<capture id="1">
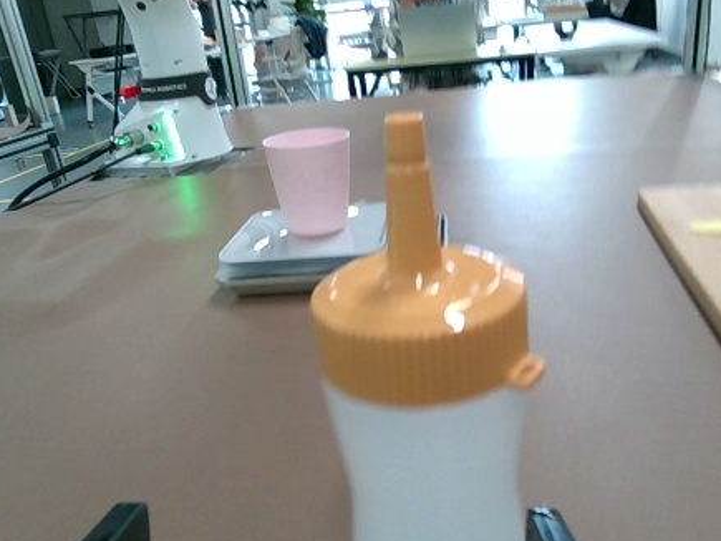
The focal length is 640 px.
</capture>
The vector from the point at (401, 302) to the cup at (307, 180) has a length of 16.4 inches.
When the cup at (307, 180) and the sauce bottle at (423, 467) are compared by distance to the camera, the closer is the sauce bottle.
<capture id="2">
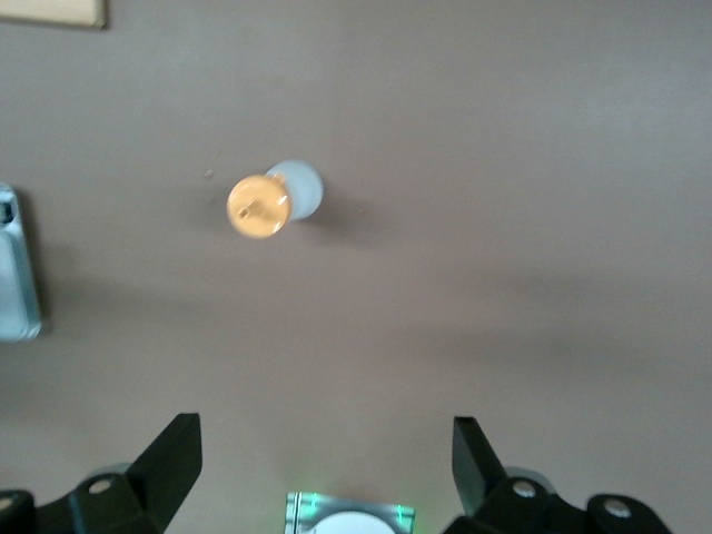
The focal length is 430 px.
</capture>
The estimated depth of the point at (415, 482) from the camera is 25.0 inches.
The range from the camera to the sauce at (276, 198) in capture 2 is 14.5 inches.
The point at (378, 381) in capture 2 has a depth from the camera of 23.3 inches.
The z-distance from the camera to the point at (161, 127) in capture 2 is 20.2 inches.
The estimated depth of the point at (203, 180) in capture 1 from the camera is 39.7 inches.
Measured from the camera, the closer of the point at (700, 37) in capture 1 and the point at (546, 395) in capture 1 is the point at (546, 395) in capture 1.
